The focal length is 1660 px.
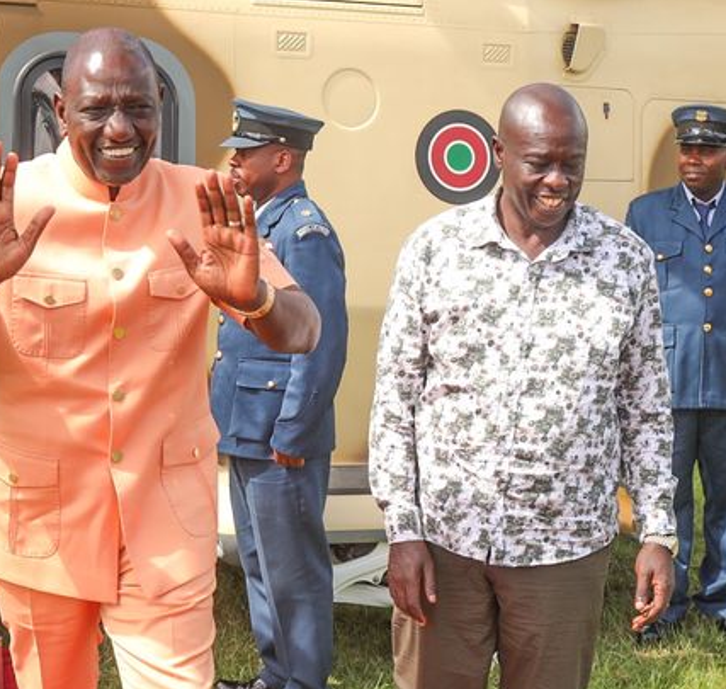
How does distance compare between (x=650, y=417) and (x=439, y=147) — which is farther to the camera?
(x=439, y=147)

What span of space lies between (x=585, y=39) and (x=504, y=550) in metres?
3.01

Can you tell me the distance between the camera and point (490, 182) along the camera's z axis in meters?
6.01

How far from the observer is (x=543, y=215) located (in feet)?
11.5

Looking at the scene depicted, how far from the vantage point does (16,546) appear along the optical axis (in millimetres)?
3223

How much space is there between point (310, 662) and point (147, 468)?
2045 mm

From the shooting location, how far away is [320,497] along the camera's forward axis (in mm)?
5128

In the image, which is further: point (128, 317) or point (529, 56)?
point (529, 56)

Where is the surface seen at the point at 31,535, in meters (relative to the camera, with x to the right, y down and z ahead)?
(-0.64, 0.37, 3.22)

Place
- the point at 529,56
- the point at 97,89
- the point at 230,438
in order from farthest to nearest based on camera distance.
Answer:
1. the point at 529,56
2. the point at 230,438
3. the point at 97,89

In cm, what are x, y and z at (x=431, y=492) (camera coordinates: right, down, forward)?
(15, 32, 358)

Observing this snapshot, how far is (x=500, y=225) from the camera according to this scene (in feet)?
11.7

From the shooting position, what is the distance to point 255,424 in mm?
5026

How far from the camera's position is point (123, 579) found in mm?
3227

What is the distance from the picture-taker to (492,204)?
142 inches

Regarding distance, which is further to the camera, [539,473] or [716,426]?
[716,426]

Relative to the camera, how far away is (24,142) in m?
5.29

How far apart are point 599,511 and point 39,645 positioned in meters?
1.20

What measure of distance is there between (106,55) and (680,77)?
3.58 m

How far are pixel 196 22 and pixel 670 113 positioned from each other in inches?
73.0

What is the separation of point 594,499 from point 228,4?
2699 millimetres

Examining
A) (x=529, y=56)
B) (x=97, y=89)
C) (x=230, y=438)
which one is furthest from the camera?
(x=529, y=56)

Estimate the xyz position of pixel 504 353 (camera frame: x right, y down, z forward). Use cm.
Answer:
(30, 2, 349)
